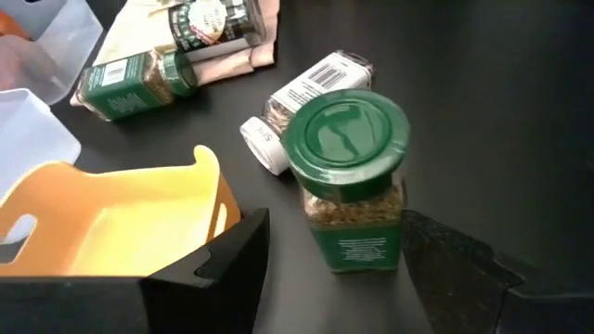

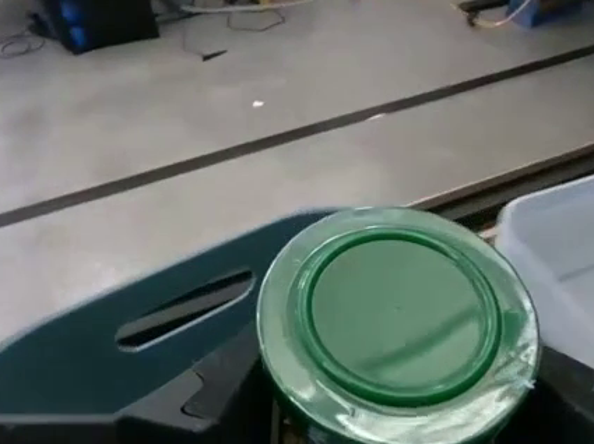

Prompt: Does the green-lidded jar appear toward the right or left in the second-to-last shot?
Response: left

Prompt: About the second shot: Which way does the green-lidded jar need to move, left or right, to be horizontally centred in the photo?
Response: left

